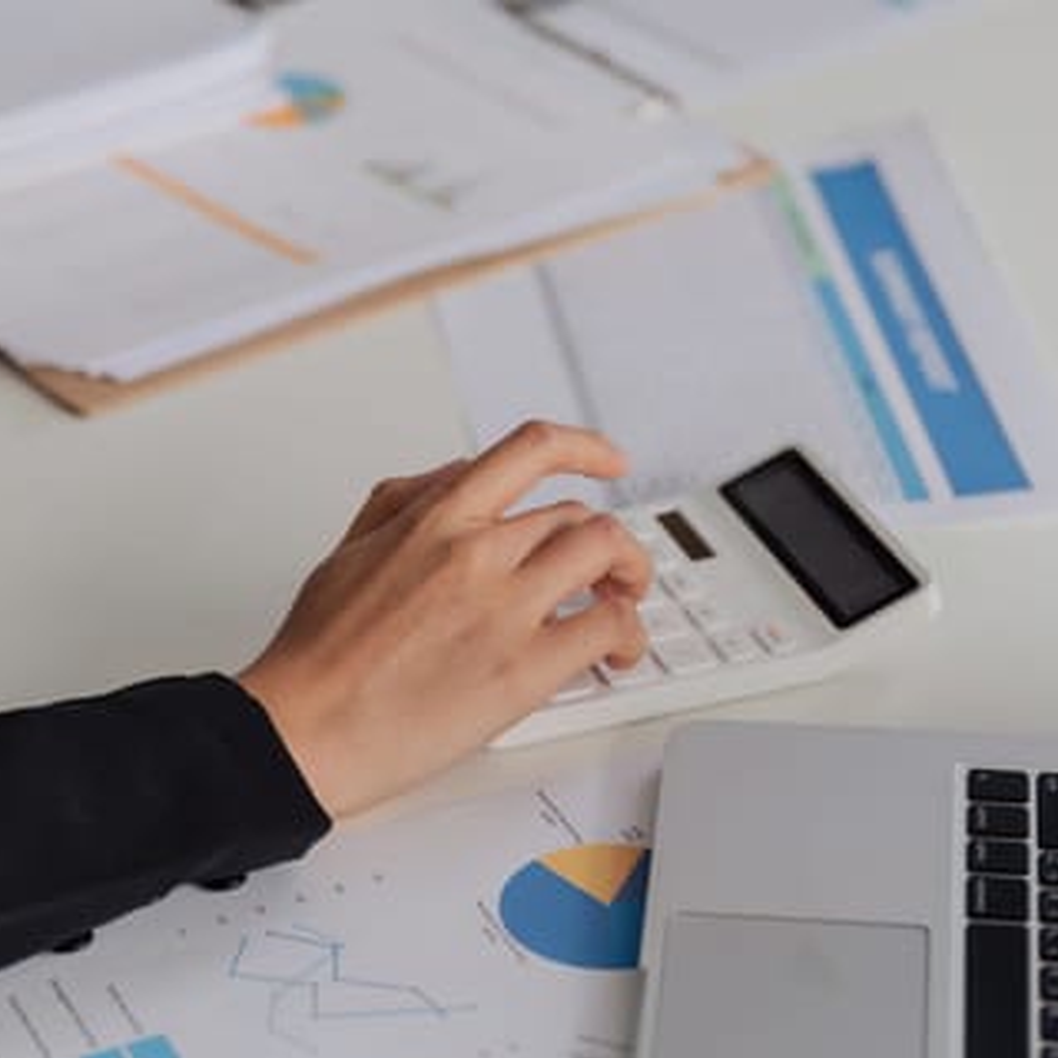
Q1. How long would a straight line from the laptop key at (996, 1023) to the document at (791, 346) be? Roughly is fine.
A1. 0.4 metres.

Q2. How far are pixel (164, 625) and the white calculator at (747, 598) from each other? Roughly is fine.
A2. 0.2 metres.

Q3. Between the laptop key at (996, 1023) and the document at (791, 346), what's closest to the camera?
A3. The laptop key.

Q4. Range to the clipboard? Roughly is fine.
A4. 1.5 metres.

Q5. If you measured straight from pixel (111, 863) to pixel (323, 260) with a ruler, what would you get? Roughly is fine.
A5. 0.4 metres.

